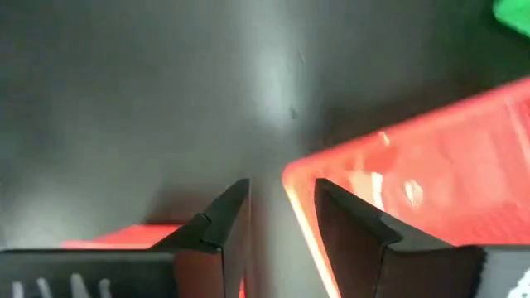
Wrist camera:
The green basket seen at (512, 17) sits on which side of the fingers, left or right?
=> Going by the photo, right.
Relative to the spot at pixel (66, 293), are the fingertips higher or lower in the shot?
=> The fingertips are higher in the shot.
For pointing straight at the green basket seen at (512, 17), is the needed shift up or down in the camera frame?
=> Up.
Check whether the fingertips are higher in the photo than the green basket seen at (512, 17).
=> No.
